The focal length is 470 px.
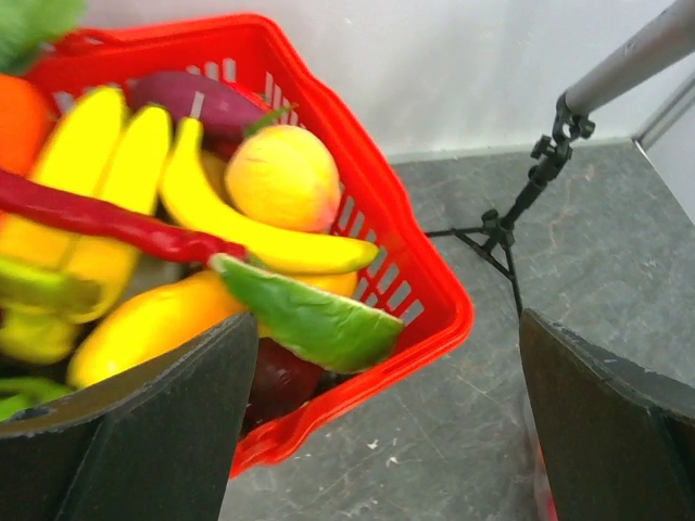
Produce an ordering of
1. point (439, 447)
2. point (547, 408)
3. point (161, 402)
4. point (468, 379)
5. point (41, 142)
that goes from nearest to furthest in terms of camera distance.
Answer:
point (161, 402), point (547, 408), point (41, 142), point (439, 447), point (468, 379)

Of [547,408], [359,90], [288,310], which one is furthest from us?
[359,90]

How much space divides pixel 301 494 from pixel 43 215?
12.56 inches

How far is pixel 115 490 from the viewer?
0.076 meters

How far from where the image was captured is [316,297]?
0.261 metres

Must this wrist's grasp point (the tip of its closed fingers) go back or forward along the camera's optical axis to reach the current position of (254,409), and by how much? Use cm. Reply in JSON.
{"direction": "forward", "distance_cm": 13.1}

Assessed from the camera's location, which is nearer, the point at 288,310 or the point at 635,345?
the point at 288,310

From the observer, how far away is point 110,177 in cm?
31.5

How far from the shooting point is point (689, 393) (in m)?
0.078

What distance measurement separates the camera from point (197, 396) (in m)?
0.105

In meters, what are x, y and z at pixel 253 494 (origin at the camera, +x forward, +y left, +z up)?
(0.436, 0.085, -0.214)

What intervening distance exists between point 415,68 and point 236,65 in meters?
0.238

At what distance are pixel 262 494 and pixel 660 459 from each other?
432 mm

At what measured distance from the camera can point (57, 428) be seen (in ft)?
0.218

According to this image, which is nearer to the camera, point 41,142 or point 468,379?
point 41,142

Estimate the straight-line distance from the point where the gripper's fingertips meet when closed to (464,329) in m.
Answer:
0.146

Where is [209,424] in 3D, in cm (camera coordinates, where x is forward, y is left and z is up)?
(11.3, 3.2, -3.8)

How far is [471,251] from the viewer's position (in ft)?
1.986

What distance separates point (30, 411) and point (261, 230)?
9.74 inches

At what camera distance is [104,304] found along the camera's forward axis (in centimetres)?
27.6

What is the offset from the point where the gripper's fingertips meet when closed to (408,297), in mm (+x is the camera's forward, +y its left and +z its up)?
(179, -31, -7)

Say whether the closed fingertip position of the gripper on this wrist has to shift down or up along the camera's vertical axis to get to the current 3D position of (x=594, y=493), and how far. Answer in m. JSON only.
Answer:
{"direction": "down", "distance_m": 0.028}

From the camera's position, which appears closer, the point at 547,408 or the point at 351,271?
the point at 547,408

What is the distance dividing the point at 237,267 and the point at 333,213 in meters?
0.104

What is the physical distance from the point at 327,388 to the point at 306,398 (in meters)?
0.017

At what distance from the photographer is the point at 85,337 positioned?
27.4 centimetres

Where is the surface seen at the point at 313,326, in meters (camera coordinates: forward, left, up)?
(0.261, 0.018, -0.036)
